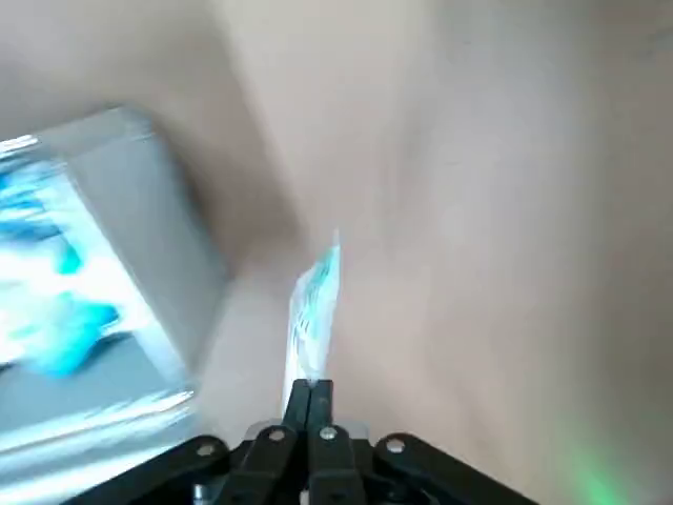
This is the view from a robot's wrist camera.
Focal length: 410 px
The depth of the packet @ x=312, y=317 is 16.1 cm.
Out of the spot at x=128, y=230 and the spot at x=359, y=397, the one further from the camera is the spot at x=359, y=397.
Between the spot at x=210, y=356 and the spot at x=242, y=204, the more distant from the lens is the spot at x=210, y=356.
From the look of it, the spot at x=195, y=47 is 25.7 cm from the camera.
The spot at x=590, y=93 sits 28.0 cm from the camera.
The packet @ x=312, y=317 lies at a distance from the spot at x=128, y=230 of about 13.3 cm.
From the viewpoint of this photo, the spot at x=586, y=49 is 26.7 cm away.
